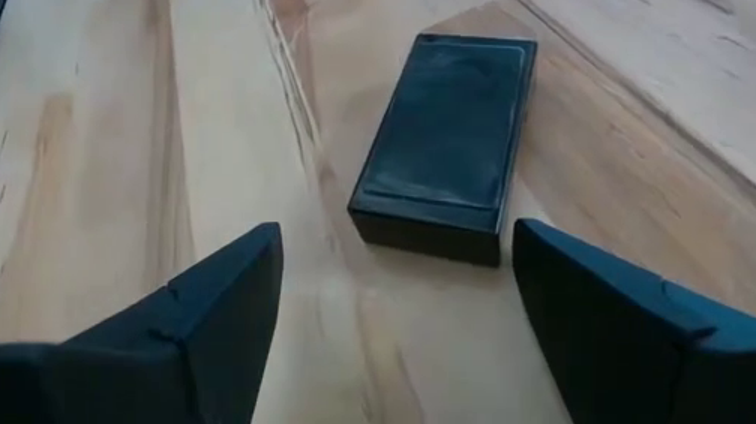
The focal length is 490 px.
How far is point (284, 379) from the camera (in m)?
0.103
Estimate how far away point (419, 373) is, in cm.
9.7
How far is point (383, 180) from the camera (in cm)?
10.9
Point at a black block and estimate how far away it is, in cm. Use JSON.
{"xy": [428, 203], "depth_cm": 10.3}
